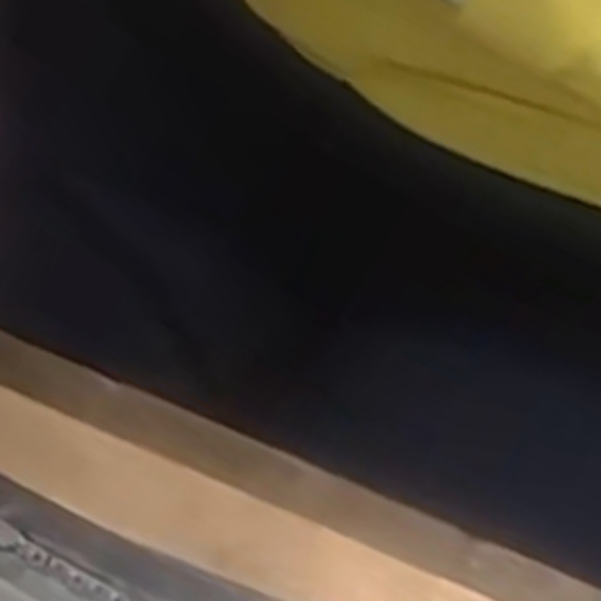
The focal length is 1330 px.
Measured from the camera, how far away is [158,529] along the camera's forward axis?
0.760 ft

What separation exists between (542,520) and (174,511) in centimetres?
19.5

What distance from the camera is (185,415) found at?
0.785ft

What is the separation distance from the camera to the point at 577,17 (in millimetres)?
227

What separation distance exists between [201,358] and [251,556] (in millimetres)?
196

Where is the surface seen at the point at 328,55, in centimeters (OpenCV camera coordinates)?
(0.7, -6.4, 35.5)

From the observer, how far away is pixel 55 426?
235 millimetres

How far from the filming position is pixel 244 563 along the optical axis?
23.0 centimetres

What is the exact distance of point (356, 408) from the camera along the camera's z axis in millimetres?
420

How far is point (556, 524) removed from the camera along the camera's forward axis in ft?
1.308

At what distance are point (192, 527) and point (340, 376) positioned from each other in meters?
0.195

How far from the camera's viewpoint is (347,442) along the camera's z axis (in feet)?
1.372

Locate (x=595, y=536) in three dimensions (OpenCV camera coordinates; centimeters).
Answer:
(8.8, 7.1, 39.3)

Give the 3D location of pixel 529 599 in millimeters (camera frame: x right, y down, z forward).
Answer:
(40, 52, 227)

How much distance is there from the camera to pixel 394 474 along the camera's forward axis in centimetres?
41.5

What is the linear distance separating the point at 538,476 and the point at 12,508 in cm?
23.7
